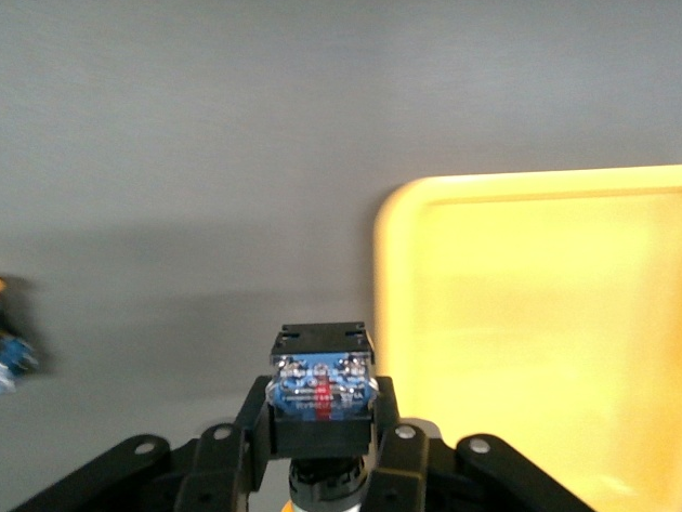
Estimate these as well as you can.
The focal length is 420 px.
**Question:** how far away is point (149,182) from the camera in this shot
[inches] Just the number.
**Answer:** 11.2

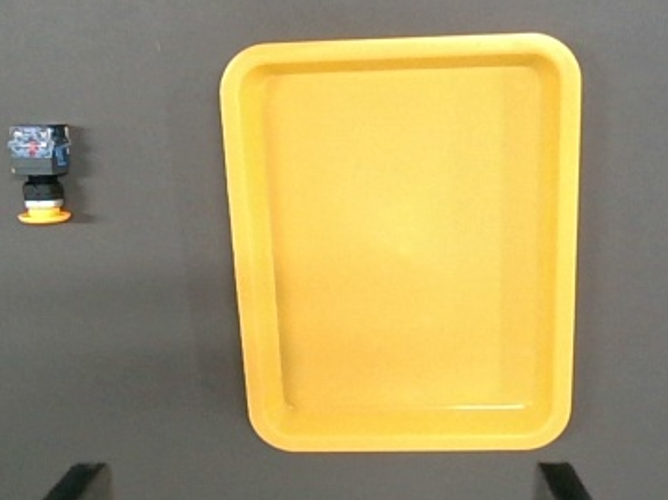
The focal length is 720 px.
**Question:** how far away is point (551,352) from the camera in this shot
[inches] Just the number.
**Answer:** 22.9

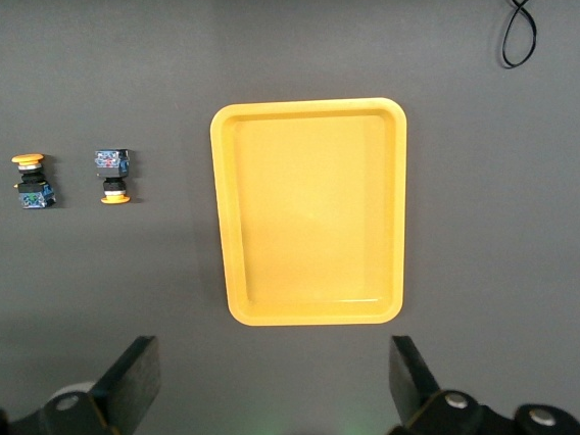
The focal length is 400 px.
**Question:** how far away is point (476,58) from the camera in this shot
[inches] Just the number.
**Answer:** 20.6

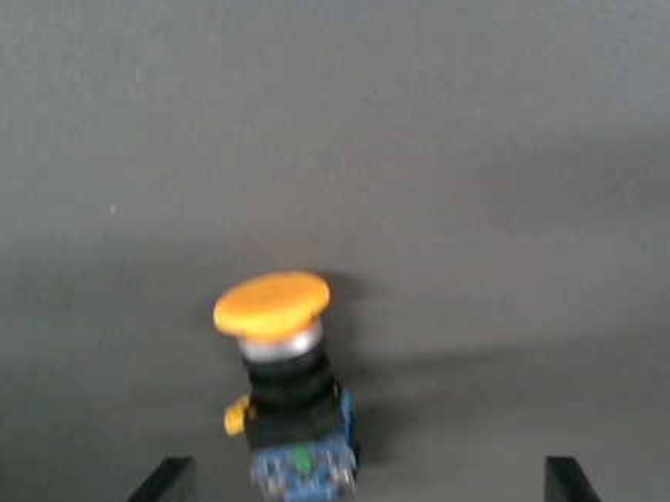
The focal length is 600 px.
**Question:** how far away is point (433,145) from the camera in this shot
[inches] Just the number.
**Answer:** 8.1

